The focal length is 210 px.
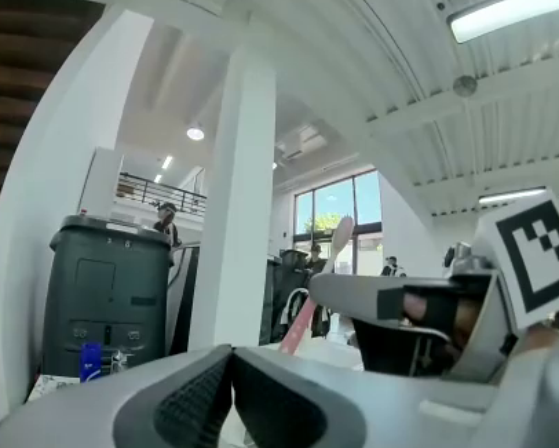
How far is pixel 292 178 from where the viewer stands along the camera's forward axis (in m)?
6.97

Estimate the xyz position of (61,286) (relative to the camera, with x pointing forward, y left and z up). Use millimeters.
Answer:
(501, 829, -231)

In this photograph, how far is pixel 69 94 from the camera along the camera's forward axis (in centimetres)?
55.9

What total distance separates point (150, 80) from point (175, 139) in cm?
179.1

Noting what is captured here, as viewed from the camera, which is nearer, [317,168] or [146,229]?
[146,229]

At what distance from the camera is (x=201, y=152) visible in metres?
5.47

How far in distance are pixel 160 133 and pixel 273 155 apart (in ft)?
16.50

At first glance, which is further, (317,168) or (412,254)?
(317,168)

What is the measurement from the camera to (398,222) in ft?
17.76

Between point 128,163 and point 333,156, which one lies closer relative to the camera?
point 128,163

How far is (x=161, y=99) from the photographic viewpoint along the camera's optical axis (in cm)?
373.9

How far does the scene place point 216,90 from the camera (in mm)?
3793

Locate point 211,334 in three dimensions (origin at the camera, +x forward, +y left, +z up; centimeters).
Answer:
(64.8, 22.8, -39.4)

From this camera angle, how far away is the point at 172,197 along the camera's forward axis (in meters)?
5.81

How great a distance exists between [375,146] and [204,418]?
290.9 centimetres

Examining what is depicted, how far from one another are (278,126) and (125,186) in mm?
4559

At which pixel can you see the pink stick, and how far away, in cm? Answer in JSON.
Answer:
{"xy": [306, 312], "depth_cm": 17.6}

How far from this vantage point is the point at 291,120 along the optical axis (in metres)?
5.15

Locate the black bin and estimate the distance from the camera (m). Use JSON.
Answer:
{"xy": [112, 294], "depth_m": 0.638}
